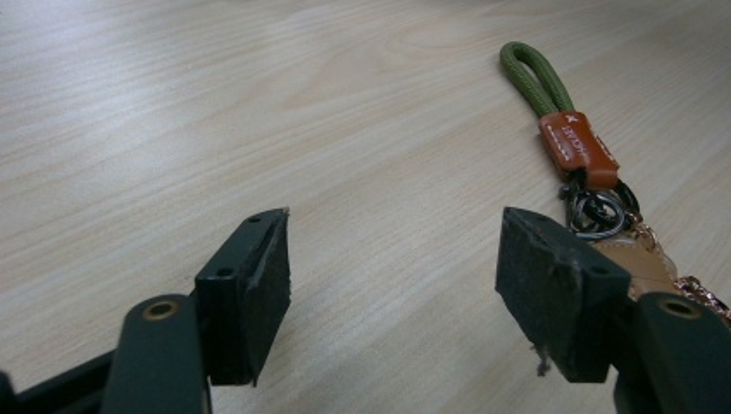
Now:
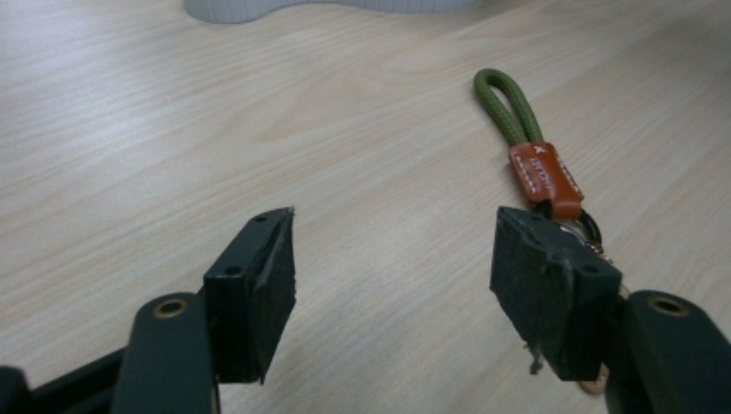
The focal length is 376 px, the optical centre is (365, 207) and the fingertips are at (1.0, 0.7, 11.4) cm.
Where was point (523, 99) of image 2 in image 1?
[552, 72]
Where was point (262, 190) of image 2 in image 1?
[287, 154]
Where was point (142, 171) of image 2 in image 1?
[161, 135]
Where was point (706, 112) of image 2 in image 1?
out of view
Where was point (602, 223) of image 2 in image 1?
[639, 193]
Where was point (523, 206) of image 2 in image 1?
[554, 177]
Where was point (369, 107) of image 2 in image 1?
[394, 78]
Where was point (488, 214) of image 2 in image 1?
[519, 183]
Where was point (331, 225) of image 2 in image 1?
[357, 189]
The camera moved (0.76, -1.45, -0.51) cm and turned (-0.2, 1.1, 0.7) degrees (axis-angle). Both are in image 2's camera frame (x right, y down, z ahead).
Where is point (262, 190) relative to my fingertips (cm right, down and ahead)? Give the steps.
Same point in image 1: (287, 154)
Lens distortion: small
Corrected for the turn = (287, 154) rotated by (0.2, -1.1, -0.7) degrees = (279, 153)
Disparity in y = 153 − 190 = -37 px
Pixels from centre = 153 − 207 = -54 px
Depth = (focal length × move down − pixels from centre × move ahead) / disparity = (376 × (-1.45) − (-54) × (-0.51)) / (-37) = (-545.2 − 27.54) / (-37) = -572.74 / (-37) = 15.5 cm
Right of the camera = (x − centre x) × depth / focal length = (262 − 365) × 15.5 / 376 = -4.2 cm
Down from the camera = (y − centre y) × depth / focal length = (190 − 207) × 15.5 / 376 = -0.7 cm
From the fingertips = (right, down, depth) − fingertips = (-4.2, -0.7, 15.5) − (1.0, 0.7, 11.4) = (-5.2, -1.4, 4.1) cm
Is that point where the fingertips would close? no
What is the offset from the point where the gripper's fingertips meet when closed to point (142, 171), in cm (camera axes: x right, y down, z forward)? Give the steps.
Same point in image 1: (161, 135)
Lens distortion: small
Corrected for the turn = (161, 135) rotated by (0.2, -1.1, -0.7) degrees = (151, 135)
Disparity in y = 135 − 171 = -36 px
Pixels from centre = 135 − 207 = -72 px
Depth = (focal length × move down − pixels from centre × move ahead) / disparity = (376 × (-1.45) − (-72) × (-0.51)) / (-36) = (-545.2 − 36.72) / (-36) = -581.92 / (-36) = 16.2 cm
Right of the camera = (x − centre x) × depth / focal length = (142 − 365) × 16.2 / 376 = -9.6 cm
Down from the camera = (y − centre y) × depth / focal length = (171 − 207) × 16.2 / 376 = -1.6 cm
From the fingertips = (right, down, depth) − fingertips = (-9.6, -1.6, 16.2) − (1.0, 0.7, 11.4) = (-10.6, -2.3, 4.8) cm
Is that point where the fingertips would close? no
